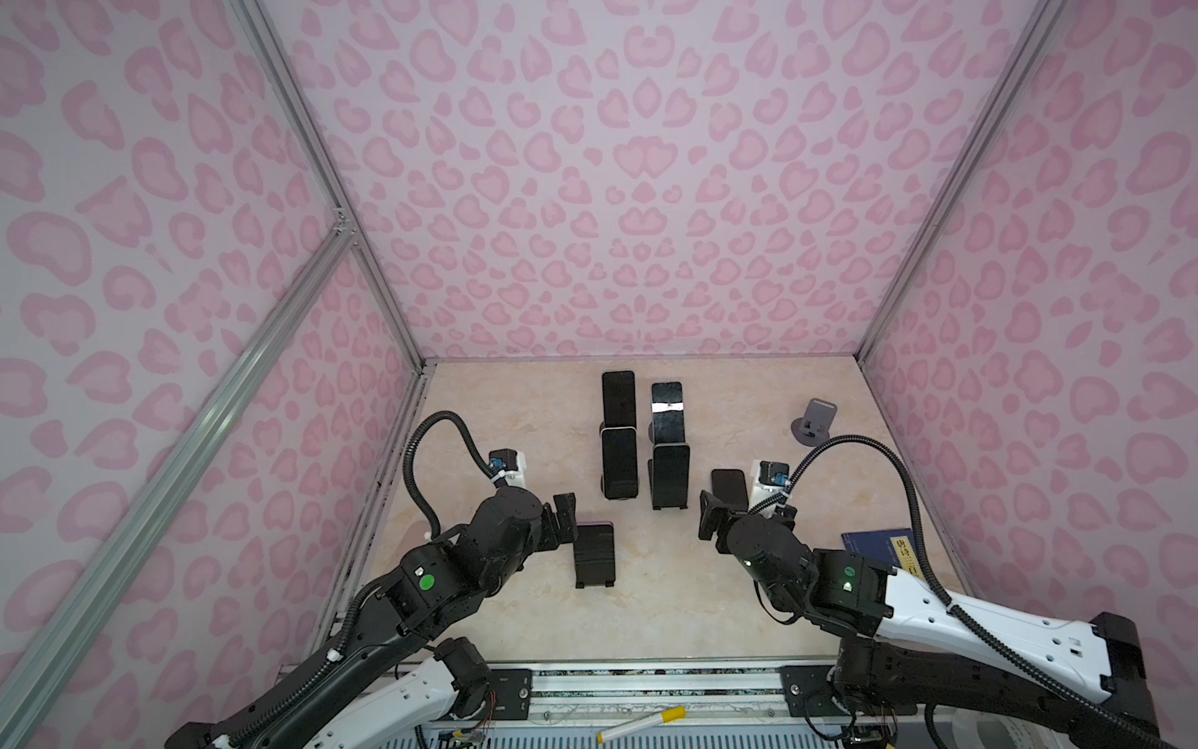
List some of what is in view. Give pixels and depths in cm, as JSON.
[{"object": "front left purple phone", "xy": [593, 548], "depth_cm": 80.4}, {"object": "diagonal aluminium frame bar", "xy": [338, 238], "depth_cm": 89.2}]
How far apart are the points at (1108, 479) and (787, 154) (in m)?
0.725
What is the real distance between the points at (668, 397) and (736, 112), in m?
0.552
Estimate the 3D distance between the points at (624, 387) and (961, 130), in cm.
78.2
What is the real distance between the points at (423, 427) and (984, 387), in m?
0.990
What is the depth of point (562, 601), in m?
0.846
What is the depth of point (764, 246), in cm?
102.4
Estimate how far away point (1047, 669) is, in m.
0.433
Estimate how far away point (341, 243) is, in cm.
88.4
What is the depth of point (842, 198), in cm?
95.1
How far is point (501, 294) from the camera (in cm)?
111.0
